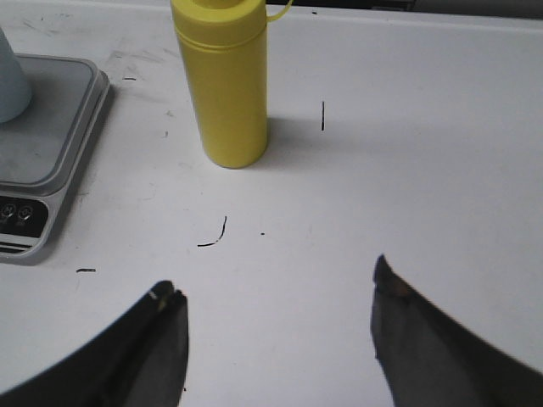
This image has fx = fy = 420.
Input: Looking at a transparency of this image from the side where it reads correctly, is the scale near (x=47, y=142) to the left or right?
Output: Left
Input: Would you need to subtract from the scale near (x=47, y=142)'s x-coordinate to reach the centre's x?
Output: No
